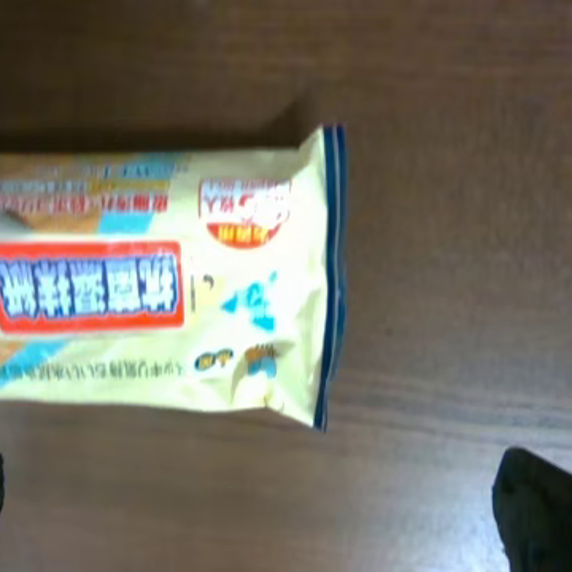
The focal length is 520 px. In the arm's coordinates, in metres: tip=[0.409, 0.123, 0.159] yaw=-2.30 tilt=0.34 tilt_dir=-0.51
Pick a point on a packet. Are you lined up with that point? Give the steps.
Packet: pixel (121, 278)
Where the gripper would land: (272, 330)
Gap right in the image ~ -0.065 m
Gap up in the image ~ 0.024 m
Image right, in the arm's axes = (cos(yaw), sin(yaw)) = (cos(-2.30), sin(-2.30)) = (-0.666, -0.746)
Image up, in the arm's axes = (-sin(yaw), cos(yaw)) = (0.746, -0.666)
Move = gap right * image right + gap up * image up = -0.065 * (-0.666, -0.746) + 0.024 * (0.746, -0.666) = (0.061, 0.033) m
Target = tip + move = (0.409, 0.123) + (0.061, 0.033) = (0.470, 0.156) m
Length of the move = sqrt(0.061**2 + 0.033**2) = 0.069 m
Lined up (within 0.02 m)? 0.069 >= 0.02, so no
